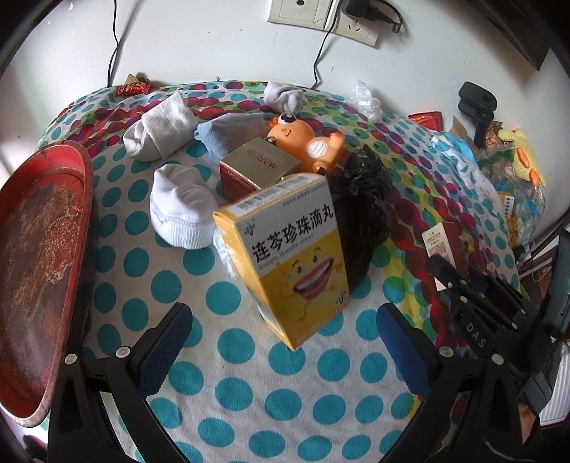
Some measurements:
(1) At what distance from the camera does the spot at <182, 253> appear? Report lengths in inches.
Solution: 6.1 inches
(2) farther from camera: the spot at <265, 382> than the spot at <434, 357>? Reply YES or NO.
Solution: YES
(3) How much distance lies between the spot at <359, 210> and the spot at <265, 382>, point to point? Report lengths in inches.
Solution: 5.4 inches
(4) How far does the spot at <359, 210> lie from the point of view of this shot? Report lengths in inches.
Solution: 6.0 inches
